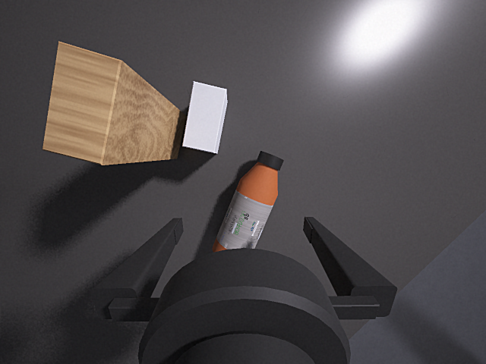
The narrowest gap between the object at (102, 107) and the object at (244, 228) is 8.3 cm.
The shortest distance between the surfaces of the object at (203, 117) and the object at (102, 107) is 1.3 cm.
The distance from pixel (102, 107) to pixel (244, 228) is 16.7 cm.
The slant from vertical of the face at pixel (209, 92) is 90 degrees.
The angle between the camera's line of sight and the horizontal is 81 degrees.
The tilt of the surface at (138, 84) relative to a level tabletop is 90 degrees.
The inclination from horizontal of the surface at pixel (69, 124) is 0 degrees.
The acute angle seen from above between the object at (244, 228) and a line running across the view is 68 degrees.
